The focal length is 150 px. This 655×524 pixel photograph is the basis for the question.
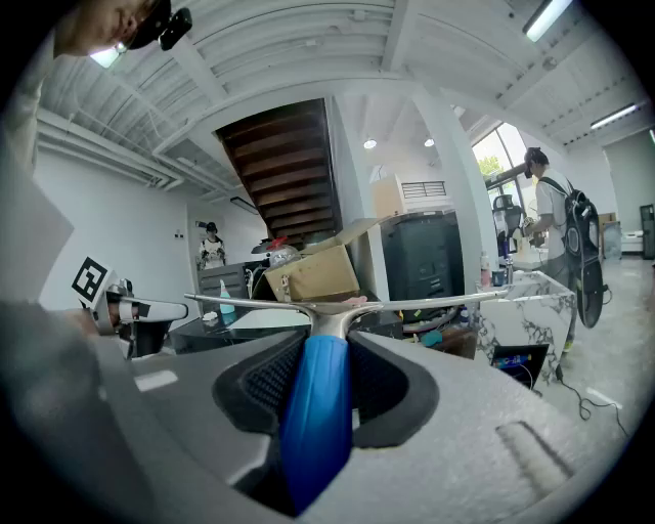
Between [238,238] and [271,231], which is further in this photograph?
[238,238]

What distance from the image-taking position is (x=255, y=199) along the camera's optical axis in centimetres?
211.6

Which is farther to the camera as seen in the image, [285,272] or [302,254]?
[302,254]

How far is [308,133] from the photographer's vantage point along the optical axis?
59.97 inches

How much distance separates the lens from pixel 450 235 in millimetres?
1186

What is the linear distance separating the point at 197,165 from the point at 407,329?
3.214 meters

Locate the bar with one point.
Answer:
(343, 303)

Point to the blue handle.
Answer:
[317, 409]

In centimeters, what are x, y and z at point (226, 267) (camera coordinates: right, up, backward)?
(-79.1, -7.4, -107.4)

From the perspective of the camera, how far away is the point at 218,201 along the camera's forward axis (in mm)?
2729

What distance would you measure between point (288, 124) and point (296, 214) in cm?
140.9

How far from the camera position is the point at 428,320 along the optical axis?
43.63 inches

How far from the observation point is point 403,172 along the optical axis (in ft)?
16.922

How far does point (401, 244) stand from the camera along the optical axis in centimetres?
116.1

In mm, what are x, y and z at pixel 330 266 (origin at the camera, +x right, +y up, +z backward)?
(10, -49, -900)

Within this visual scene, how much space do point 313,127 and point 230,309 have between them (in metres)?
2.034

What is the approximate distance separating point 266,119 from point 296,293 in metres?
1.875

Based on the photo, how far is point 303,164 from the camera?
1.838 m

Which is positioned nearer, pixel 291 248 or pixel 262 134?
pixel 291 248
